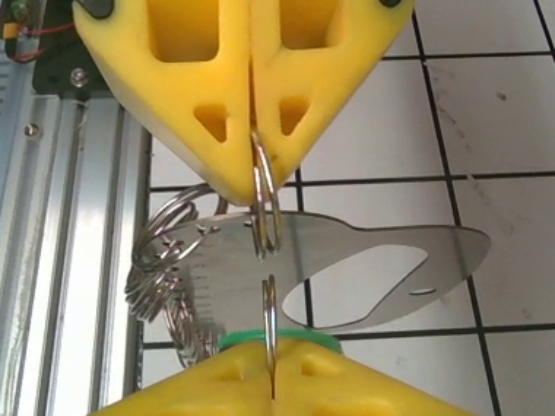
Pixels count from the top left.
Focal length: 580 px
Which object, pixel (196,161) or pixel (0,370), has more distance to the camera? Probably pixel (0,370).
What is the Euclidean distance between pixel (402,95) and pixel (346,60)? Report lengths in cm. They're about 33.9 centimeters apart.
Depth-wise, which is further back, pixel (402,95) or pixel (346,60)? That would be pixel (402,95).
